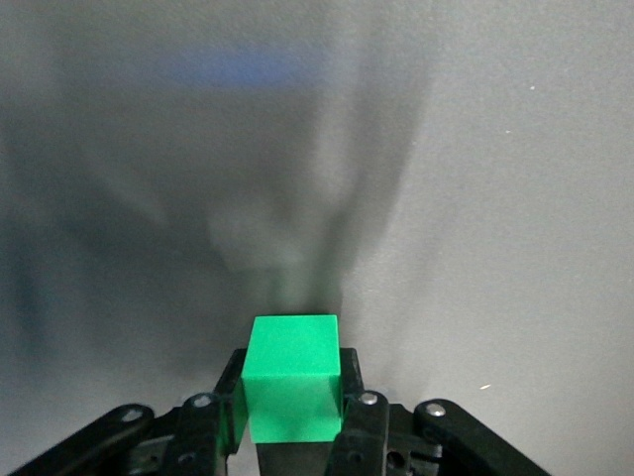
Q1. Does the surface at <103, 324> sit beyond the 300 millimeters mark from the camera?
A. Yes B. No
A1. B

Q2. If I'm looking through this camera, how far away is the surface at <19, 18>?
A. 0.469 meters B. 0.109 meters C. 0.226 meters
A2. B

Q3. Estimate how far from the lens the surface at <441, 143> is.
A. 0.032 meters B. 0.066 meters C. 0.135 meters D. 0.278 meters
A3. C

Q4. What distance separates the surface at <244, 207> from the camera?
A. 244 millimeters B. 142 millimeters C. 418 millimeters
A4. B

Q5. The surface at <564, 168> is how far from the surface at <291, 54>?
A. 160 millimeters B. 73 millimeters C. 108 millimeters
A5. C

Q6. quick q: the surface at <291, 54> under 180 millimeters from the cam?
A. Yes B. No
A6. A

